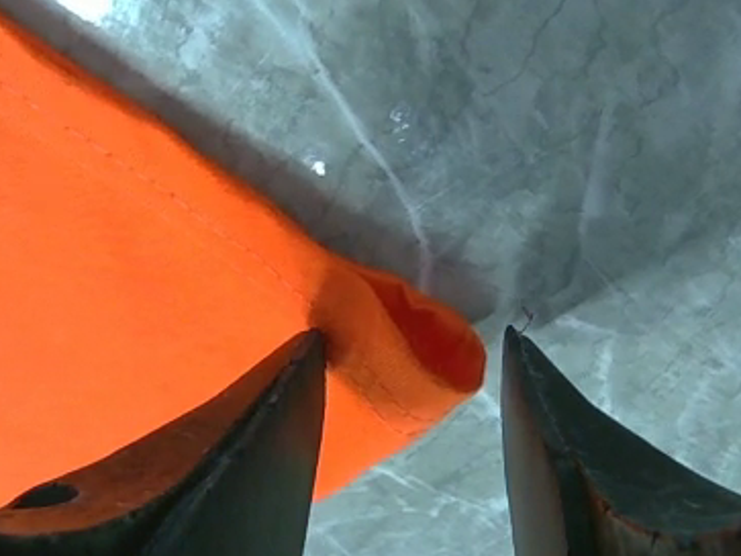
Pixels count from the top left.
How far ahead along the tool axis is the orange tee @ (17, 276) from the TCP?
Approx. 1.2 cm.
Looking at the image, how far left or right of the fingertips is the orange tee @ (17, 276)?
Left 7.5 cm.
